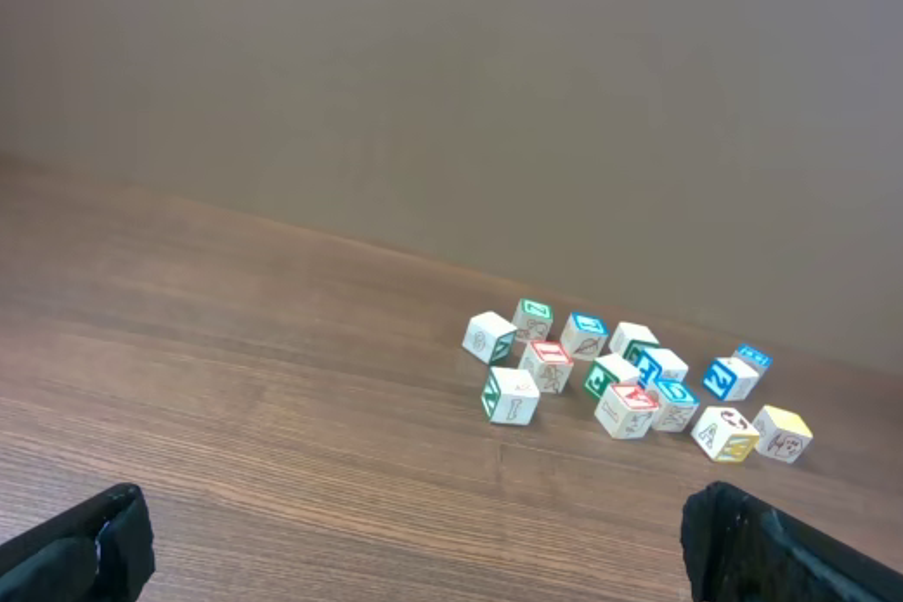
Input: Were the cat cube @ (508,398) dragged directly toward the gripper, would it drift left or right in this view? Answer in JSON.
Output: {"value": "left"}
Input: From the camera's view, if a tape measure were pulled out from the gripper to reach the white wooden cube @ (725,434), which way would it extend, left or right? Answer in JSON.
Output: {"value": "right"}
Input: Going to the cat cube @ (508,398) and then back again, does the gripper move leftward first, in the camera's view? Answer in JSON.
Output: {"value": "no"}
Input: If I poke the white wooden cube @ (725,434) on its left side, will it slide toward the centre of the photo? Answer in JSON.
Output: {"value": "no"}
